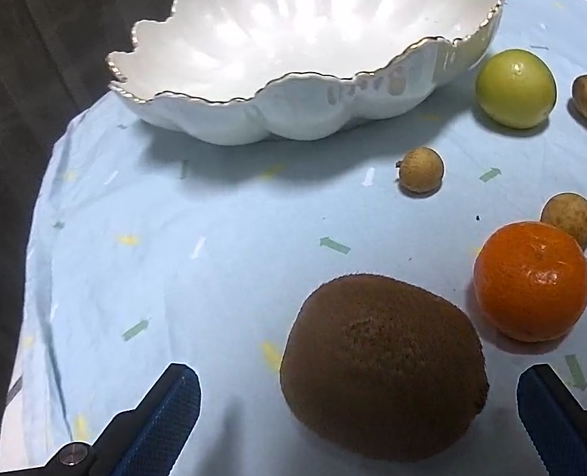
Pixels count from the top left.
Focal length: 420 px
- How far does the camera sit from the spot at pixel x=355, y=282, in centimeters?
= 12.3
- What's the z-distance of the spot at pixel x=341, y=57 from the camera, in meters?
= 0.306
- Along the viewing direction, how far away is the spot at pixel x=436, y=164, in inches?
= 7.5
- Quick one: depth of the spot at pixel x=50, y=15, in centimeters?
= 36.7
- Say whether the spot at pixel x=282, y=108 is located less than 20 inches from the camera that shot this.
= Yes
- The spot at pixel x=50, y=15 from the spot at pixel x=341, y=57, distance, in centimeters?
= 34.3
